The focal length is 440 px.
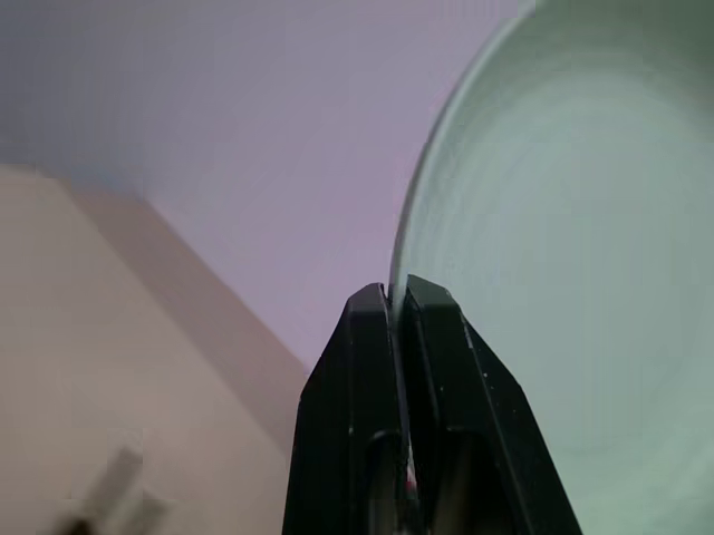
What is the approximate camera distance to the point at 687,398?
0.143m

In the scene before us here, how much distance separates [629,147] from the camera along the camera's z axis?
0.131m

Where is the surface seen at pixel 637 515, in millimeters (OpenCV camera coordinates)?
(89, 77, 134)

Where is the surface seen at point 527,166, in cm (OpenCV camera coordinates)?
(4.9, -2.8, 12.2)

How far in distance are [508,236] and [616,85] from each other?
0.186ft

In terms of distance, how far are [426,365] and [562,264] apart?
0.078m

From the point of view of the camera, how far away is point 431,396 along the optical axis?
0.214 feet

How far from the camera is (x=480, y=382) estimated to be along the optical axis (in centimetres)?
6.6

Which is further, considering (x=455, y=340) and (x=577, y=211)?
(x=577, y=211)

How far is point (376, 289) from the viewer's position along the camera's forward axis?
0.084 m

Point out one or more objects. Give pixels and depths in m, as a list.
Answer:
- green plate (579,255): 0.129 m

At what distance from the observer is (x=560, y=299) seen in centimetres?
12.7

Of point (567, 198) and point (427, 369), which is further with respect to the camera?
point (567, 198)

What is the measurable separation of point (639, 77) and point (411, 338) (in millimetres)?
114

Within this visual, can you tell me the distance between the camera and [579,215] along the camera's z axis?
5.06 inches

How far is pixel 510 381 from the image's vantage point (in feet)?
0.220

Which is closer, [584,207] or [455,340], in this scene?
[455,340]

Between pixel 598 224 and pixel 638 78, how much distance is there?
45 mm
